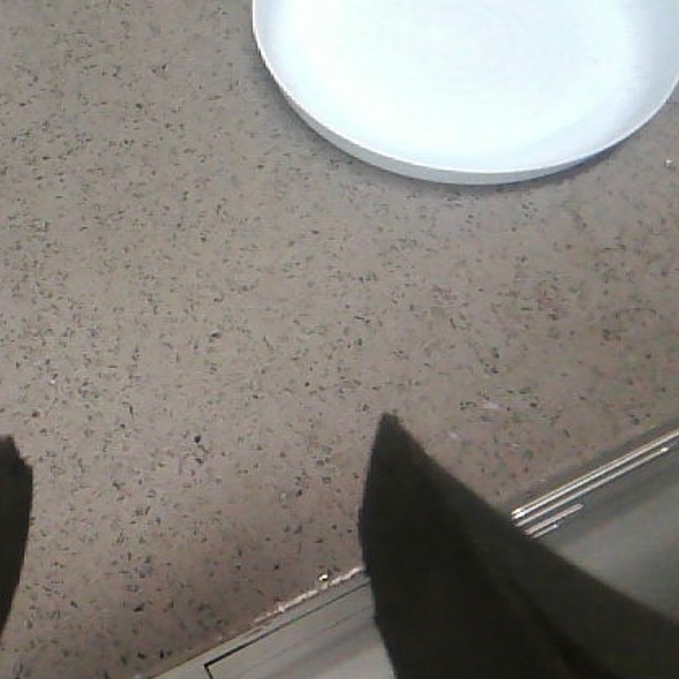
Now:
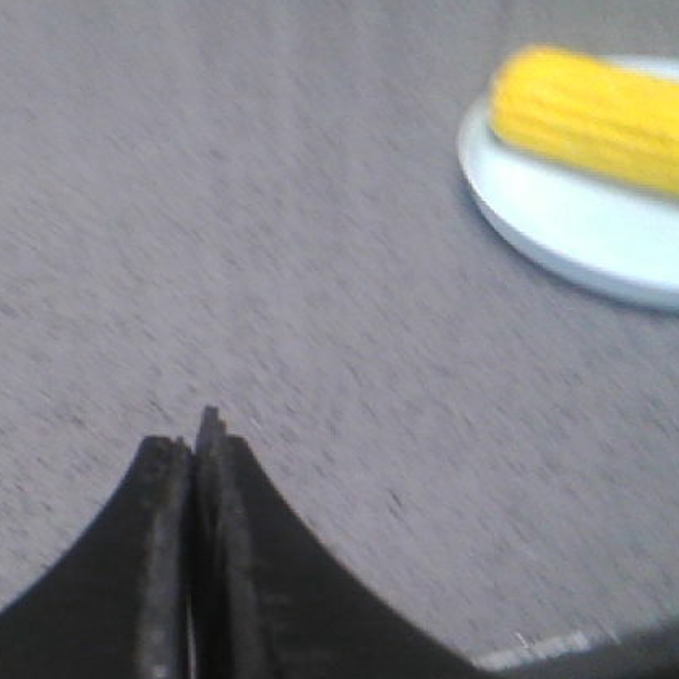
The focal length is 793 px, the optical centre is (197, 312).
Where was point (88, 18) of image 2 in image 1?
out of view
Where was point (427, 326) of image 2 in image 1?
[225, 234]
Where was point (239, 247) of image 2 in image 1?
[18, 154]
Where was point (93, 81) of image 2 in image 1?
out of view
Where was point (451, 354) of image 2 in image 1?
[250, 265]
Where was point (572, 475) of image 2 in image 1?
[367, 389]
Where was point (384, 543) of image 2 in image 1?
[191, 494]
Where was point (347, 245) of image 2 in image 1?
[138, 139]
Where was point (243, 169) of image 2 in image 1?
[14, 45]
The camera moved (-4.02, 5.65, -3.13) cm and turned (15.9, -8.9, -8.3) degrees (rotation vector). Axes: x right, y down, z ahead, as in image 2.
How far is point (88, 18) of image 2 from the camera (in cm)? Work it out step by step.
In image 1: out of view, so can't triangulate
Estimated depth ≈ 61.3 cm
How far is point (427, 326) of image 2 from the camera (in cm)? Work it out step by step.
In image 1: (225, 234)
Lens distortion: small
Without the rotation = (225, 234) rotated by (-15.9, 8.9, 8.3) degrees = (347, 470)
Shift in y = 470 - 326 = 144 px
Pixels from centre = 470 - 312 = 158 px
Depth = (focal length * move down - pixels from centre * move ahead) / shift = (793 * 5.65 - 158 * (-3.13)) / 144 = (4480.45 - (-494.54)) / 144 = 4974.99 / 144 = 34.5 cm
